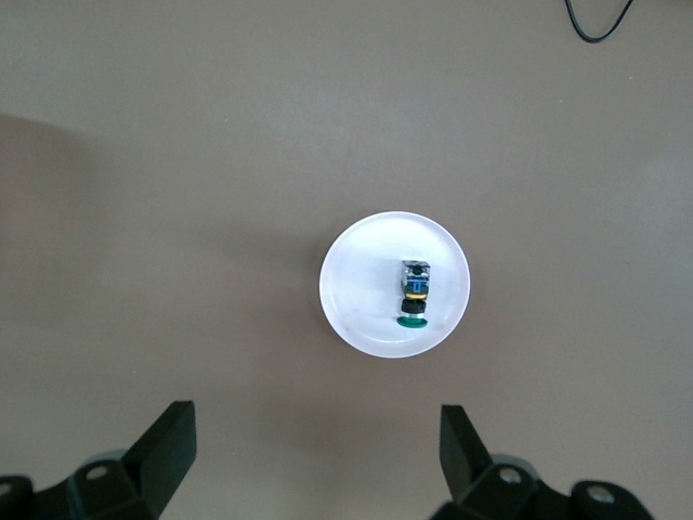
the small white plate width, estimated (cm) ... 18.7
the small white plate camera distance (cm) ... 52.5
